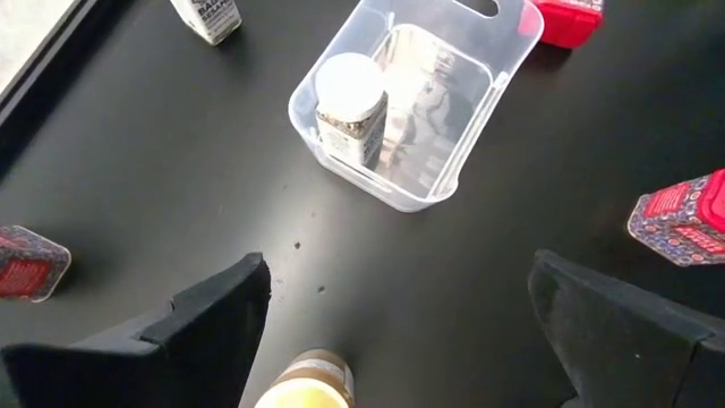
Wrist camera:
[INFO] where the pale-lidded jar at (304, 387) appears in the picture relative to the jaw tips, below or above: Below
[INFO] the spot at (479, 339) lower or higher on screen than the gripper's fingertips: Lower
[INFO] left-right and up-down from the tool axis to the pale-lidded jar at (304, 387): Left by 45 millimetres, down by 112 millimetres
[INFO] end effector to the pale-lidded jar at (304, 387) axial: 64 millimetres
